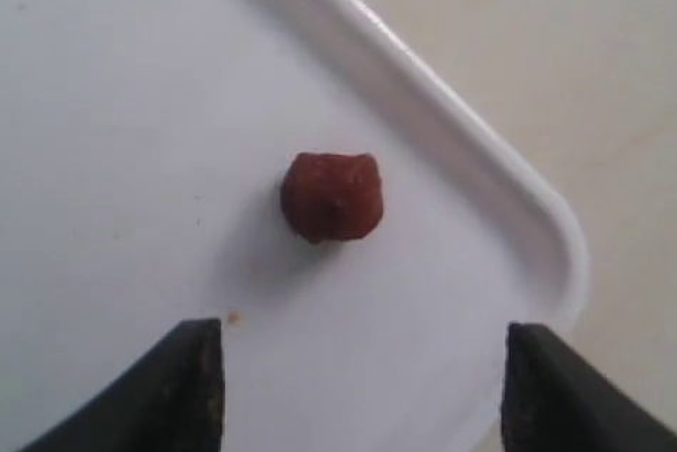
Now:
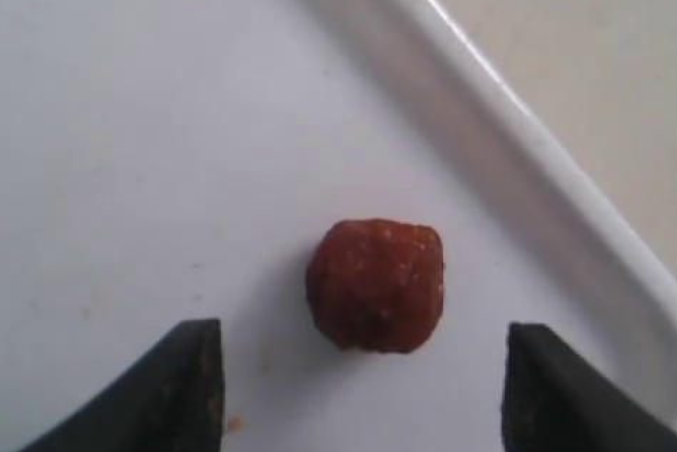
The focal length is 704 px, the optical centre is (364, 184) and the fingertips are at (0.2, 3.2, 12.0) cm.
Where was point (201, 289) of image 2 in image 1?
[201, 216]
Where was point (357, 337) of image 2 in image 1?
[322, 228]
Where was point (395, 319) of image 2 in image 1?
[348, 211]
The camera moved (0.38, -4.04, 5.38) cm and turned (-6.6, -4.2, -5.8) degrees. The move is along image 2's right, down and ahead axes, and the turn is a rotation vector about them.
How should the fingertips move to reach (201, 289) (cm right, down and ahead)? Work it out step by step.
Match in image 1: (201, 216)
Lens distortion: small
Corrected for the turn = (201, 216) rotated by (6.6, 4.2, 5.8) degrees = (256, 121)
Disparity in y = 121 - 289 = -168 px
Pixels from centre = 121 - 184 = -63 px
Depth = (focal length * move down - pixels from centre * move ahead) / disparity = (704 * (-4.04) - (-63) * 5.38) / (-168) = (-2844.16 - (-338.94)) / (-168) = -2505.22 / (-168) = 14.9 cm
Right of the camera = (x - centre x) * depth / focal length = (201 - 364) * 14.9 / 704 = -3.4 cm
Down from the camera = (y - centre y) * depth / focal length = (289 - 184) * 14.9 / 704 = 2.2 cm
From the fingertips = (right, down, depth) - fingertips = (-3.4, 2.2, 14.9) - (0.2, 3.2, 12.0) = (-3.6, -1.0, 2.9) cm
If I closed now, would that point be between the fingertips? no
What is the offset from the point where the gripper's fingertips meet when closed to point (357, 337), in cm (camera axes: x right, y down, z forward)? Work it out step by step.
Match in image 1: (322, 228)
Lens distortion: small
Corrected for the turn = (322, 228) rotated by (6.6, 4.2, 5.8) degrees = (374, 145)
Disparity in y = 145 - 337 = -192 px
Pixels from centre = 145 - 184 = -39 px
Depth = (focal length * move down - pixels from centre * move ahead) / disparity = (704 * (-4.04) - (-39) * 5.38) / (-192) = (-2844.16 - (-209.82)) / (-192) = -2634.34 / (-192) = 13.7 cm
Right of the camera = (x - centre x) * depth / focal length = (357 - 364) * 13.7 / 704 = -0.1 cm
Down from the camera = (y - centre y) * depth / focal length = (337 - 184) * 13.7 / 704 = 3.0 cm
From the fingertips = (right, down, depth) - fingertips = (-0.1, 3.0, 13.7) - (0.2, 3.2, 12.0) = (-0.3, -0.2, 1.7) cm
If I closed now, would that point be between the fingertips? no
